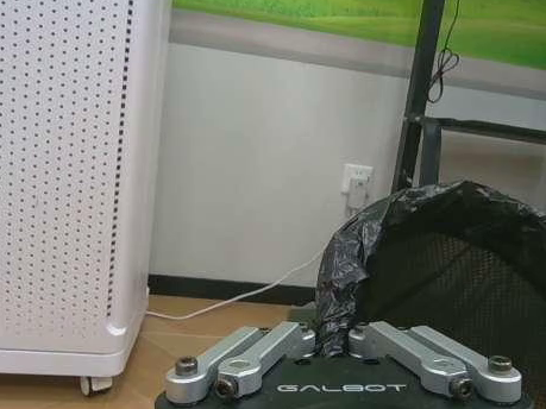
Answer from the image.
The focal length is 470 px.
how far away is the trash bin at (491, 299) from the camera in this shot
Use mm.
Roughly 266 millimetres from the viewpoint.
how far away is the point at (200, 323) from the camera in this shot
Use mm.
Roughly 1206 millimetres from the viewpoint.
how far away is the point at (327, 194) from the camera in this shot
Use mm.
Roughly 1344 millimetres from the viewpoint.
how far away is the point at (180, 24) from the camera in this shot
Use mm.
Roughly 1226 millimetres from the viewpoint.
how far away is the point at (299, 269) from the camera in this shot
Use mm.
Roughly 1379 millimetres from the viewpoint.
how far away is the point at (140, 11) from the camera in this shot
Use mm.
Roughly 732 millimetres from the viewpoint.
